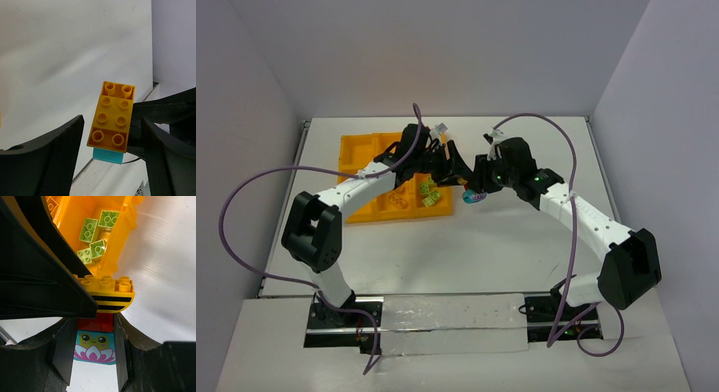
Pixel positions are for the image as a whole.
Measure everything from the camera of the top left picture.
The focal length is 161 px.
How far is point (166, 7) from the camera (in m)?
0.547
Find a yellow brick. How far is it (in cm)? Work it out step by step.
Pixel: (112, 116)
Edge pixels: (106, 149), (119, 83)
Span in the image = sqrt((119 - 106)^2 + (149 - 83)^2) = 67 px
Physical span ≈ 6.1 cm
Distance from the camera = focal length * physical span / span in the image = 161 * 6.1 / 67 = 14.7 cm
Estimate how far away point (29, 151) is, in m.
0.066
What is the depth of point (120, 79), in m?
0.477
